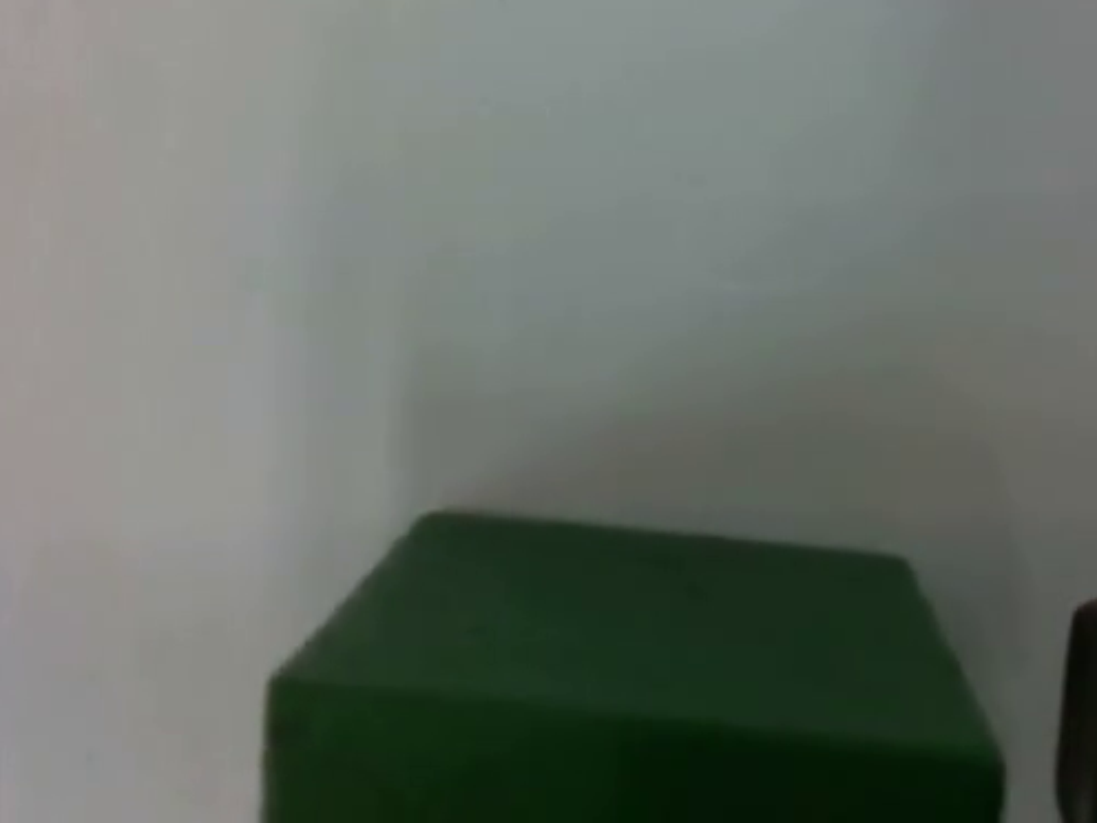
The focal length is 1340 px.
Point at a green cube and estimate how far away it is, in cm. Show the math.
Position in the image: (629, 675)
Opposite edges: (281, 668), (958, 668)
Size in pixels = 958 - 281 = 677 px
Physical size: about 5.3 cm
Distance from the camera = focal length * physical size / size in pixels = 1340 * 5.3 / 677 = 10.5 cm
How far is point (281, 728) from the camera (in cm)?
9.6
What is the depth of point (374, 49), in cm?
14.3
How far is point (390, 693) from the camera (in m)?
0.096
